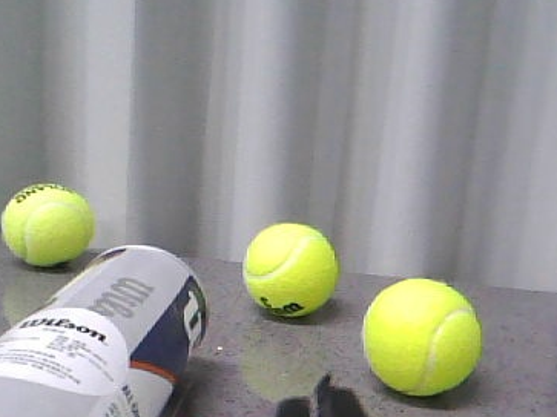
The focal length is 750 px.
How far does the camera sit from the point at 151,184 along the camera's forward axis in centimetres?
67.6

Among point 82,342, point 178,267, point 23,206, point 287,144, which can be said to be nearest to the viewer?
point 82,342

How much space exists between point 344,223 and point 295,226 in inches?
6.36

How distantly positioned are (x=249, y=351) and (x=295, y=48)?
28.4cm

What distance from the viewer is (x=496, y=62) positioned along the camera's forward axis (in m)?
0.658

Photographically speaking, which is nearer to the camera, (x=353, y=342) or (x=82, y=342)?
(x=82, y=342)

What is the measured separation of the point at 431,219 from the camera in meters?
0.667

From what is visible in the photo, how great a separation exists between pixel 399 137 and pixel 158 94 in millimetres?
211

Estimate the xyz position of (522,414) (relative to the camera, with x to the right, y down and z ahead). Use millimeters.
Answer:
(134, 114, 408)

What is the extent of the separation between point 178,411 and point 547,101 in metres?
0.430

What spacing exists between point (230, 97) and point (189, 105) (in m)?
0.039

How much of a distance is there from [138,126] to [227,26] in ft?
0.377

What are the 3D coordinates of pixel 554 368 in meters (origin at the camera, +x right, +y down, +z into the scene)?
(0.177, 0.103, 0.476)

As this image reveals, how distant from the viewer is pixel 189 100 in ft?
2.226

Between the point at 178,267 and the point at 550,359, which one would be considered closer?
the point at 178,267

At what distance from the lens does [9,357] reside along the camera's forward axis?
0.889ft

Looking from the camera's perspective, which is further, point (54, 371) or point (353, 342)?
point (353, 342)

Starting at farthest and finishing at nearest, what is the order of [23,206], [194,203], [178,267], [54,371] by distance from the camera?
1. [194,203]
2. [23,206]
3. [178,267]
4. [54,371]

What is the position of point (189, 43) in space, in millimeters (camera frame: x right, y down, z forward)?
(-77, -143, 667)

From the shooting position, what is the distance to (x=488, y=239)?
0.690m

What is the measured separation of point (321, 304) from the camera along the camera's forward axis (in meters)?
0.539

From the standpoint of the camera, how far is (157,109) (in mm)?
664

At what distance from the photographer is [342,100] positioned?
2.196 ft
